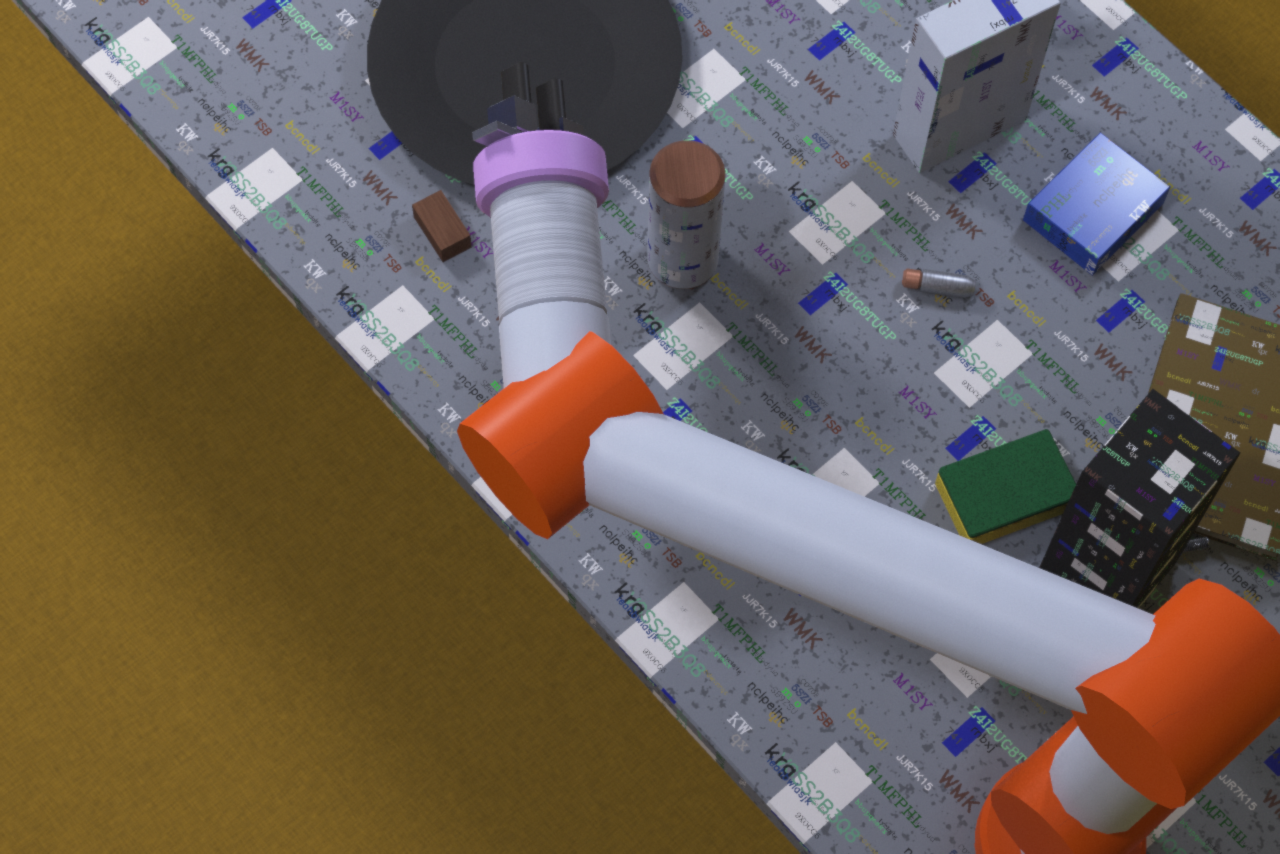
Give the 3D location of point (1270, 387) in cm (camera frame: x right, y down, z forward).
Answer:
(45.7, -2.9, 180.2)

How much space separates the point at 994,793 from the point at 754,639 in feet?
0.802

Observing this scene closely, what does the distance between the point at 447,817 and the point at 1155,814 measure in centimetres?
95.6

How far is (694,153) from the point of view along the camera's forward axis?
173.7cm

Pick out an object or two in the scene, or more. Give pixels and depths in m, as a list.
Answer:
- sponge (1006, 487): 1.753 m
- plate (474, 40): 1.925 m

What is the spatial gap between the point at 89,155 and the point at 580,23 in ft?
2.858

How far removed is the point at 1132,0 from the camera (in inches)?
106.72

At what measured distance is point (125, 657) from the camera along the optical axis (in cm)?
239.8

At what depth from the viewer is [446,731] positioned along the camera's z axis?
237.1 centimetres

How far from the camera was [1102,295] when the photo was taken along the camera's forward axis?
1.846 m

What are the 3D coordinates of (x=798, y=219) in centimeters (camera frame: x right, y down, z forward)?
(11.9, -15.6, 186.9)

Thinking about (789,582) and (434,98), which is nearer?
(789,582)

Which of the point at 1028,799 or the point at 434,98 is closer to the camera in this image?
the point at 1028,799

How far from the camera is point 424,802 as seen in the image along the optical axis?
92.24 inches

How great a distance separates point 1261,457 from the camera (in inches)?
70.06

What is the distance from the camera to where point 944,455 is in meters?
1.793

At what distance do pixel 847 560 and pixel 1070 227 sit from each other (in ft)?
1.849

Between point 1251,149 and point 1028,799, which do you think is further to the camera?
point 1251,149
